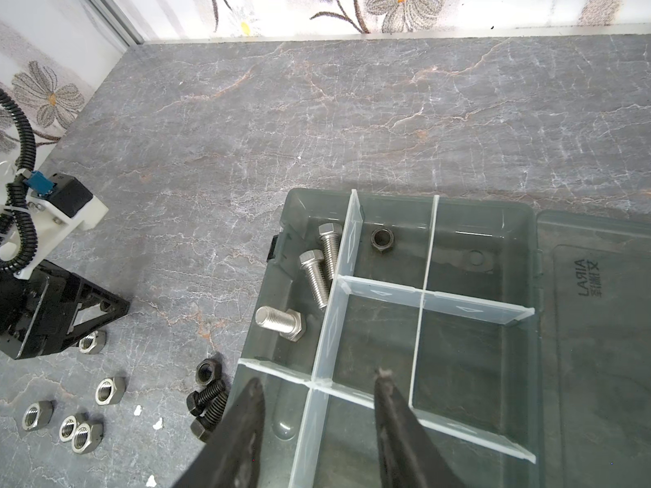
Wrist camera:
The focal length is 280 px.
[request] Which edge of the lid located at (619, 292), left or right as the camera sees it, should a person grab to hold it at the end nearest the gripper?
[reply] left
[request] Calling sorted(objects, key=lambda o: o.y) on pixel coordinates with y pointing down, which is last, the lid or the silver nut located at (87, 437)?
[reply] the silver nut
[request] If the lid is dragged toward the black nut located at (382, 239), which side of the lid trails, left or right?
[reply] right
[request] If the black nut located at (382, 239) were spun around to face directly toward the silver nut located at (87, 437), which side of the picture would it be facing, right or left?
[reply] left
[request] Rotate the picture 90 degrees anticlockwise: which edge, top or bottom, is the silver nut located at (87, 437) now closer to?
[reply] bottom
